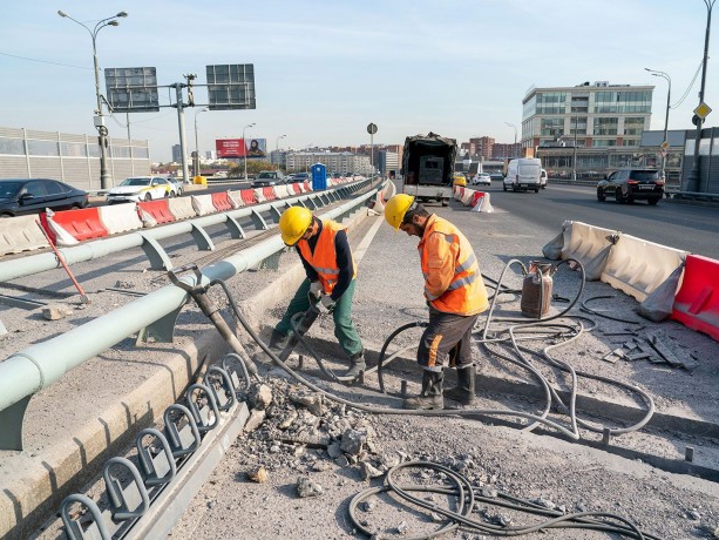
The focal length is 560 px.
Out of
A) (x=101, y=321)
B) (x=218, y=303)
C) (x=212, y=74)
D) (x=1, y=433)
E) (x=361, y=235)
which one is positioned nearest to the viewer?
(x=1, y=433)

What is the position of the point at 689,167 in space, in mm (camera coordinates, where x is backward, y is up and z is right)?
(-29922, 5536, 17784)

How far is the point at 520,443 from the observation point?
3935 millimetres

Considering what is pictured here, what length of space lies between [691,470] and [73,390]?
4.19m

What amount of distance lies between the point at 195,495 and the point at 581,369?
361 centimetres

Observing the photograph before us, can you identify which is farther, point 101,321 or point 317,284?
point 317,284

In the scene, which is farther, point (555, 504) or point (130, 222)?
point (130, 222)

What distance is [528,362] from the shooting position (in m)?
5.20

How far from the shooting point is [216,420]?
3.55 m

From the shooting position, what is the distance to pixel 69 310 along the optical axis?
592cm

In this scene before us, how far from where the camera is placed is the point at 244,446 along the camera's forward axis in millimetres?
3803

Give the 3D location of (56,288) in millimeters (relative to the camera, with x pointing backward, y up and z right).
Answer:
(-7675, -245, -4072)

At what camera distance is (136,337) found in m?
5.00

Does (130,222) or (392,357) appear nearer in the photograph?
(392,357)

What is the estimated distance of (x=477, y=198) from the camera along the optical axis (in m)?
24.2

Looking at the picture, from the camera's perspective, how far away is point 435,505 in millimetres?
3102

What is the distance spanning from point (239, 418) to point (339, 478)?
83cm

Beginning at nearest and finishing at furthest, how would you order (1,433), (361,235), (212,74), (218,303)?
(1,433) → (218,303) → (361,235) → (212,74)

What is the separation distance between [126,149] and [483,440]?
45802 millimetres

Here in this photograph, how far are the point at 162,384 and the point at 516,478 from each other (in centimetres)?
260

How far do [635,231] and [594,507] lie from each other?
14307mm

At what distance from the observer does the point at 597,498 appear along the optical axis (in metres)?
3.27

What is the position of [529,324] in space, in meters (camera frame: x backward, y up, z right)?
(-6.33, -0.62, 1.93)
